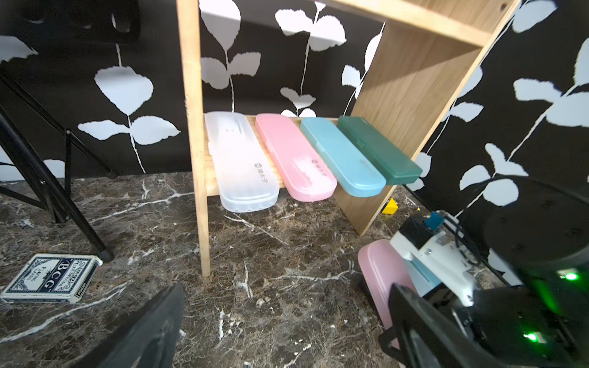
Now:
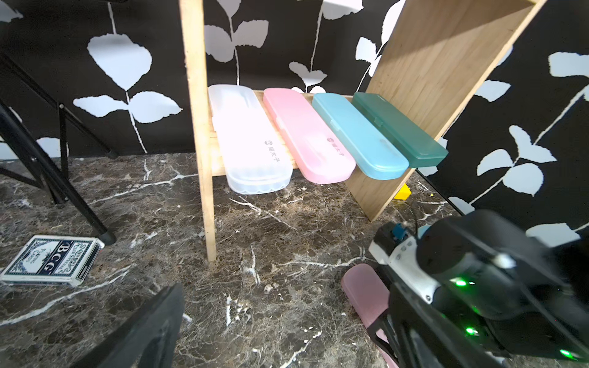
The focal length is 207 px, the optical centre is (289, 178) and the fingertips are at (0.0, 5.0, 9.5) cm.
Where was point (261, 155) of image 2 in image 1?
[251, 177]
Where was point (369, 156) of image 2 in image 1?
[350, 175]
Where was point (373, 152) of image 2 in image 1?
[354, 172]
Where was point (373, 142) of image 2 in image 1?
[354, 163]
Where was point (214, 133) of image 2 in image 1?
[210, 157]
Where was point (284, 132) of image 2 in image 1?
[273, 154]
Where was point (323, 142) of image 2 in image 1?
[308, 163]
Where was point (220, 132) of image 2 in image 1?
[214, 156]
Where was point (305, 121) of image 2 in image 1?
[293, 144]
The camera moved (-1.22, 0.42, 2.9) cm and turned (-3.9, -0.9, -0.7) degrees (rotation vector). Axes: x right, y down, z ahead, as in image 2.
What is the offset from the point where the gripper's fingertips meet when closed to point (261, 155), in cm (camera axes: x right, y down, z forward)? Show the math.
Same point in image 1: (251, 177)
Lens distortion: small
With the camera's turn undone = (251, 177) rotated by (3.9, 0.9, 0.7) degrees = (254, 162)
Disparity in x = 254 - 261 = -7 px, too small to triangulate
Estimated depth ≈ 23.4 cm
Right of the camera = (x - centre x) * depth / focal length = (261 - 289) * 23.4 / 207 = -3.2 cm
Down from the camera = (y - centre y) * depth / focal length = (155 - 178) * 23.4 / 207 = -2.6 cm
Offset = (right, down, depth) - fingertips = (-3.2, -2.6, 23.4) - (0.0, 5.0, 9.5) = (-3.2, -7.6, 13.9) cm
Between the fingers? no
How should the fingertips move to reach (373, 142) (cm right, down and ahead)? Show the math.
Same point in image 1: (354, 163)
Lens distortion: small
With the camera's turn undone = (354, 163) rotated by (3.9, 0.9, 0.7) degrees = (358, 149)
Disparity in x = 358 - 373 = -15 px
Pixels from centre = 358 - 289 = 69 px
Depth = (focal length * move right - pixels from centre * move ahead) / disparity = (207 * (-1.22) - 69 * 2.9) / (-15) = (-252.54 - 200.1) / (-15) = -452.64 / (-15) = 30.2 cm
Right of the camera ≈ 12.3 cm
Down from the camera ≈ -4.9 cm
Offset = (right, down, depth) - fingertips = (12.3, -4.9, 30.2) - (0.0, 5.0, 9.5) = (12.3, -9.9, 20.7) cm
Between the fingers? no
